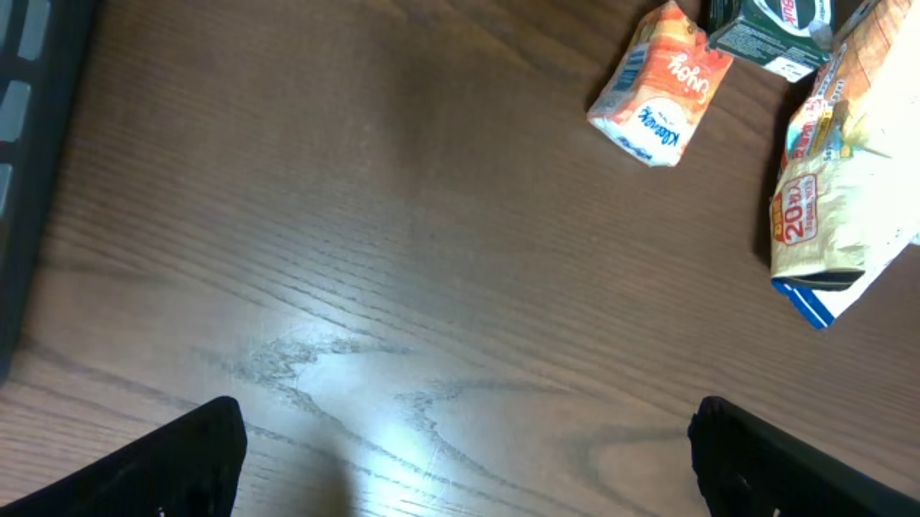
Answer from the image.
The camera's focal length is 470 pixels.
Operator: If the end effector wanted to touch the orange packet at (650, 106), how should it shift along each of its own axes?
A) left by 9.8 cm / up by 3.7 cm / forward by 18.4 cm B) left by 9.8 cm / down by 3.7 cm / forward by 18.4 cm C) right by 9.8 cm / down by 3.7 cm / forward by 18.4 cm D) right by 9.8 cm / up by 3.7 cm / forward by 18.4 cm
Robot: D) right by 9.8 cm / up by 3.7 cm / forward by 18.4 cm
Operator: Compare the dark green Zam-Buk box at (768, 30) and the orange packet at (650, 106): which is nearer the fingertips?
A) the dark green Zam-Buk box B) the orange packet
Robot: B) the orange packet
